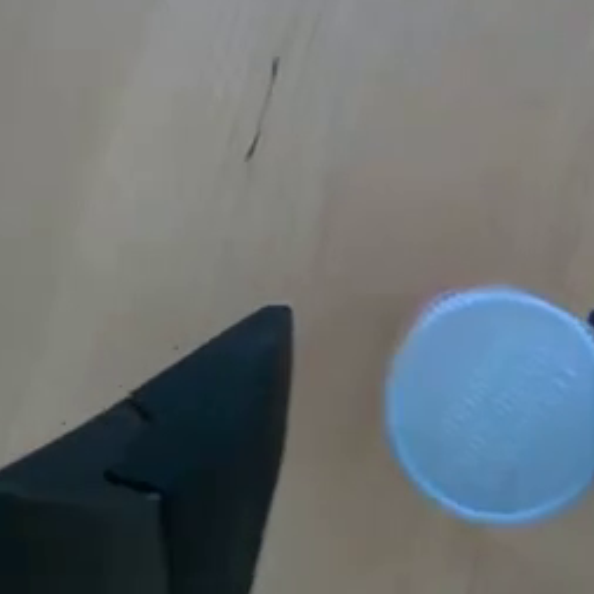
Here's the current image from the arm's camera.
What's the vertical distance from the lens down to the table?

14.8 centimeters

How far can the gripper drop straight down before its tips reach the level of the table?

3.7 centimeters

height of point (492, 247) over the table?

0.0 centimeters

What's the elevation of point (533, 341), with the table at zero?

5.9 centimeters

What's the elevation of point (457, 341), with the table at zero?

5.9 centimeters

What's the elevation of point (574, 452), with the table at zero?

5.9 centimeters

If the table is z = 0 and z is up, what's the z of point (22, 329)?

0.0 centimeters

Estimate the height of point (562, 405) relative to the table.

5.9 centimeters

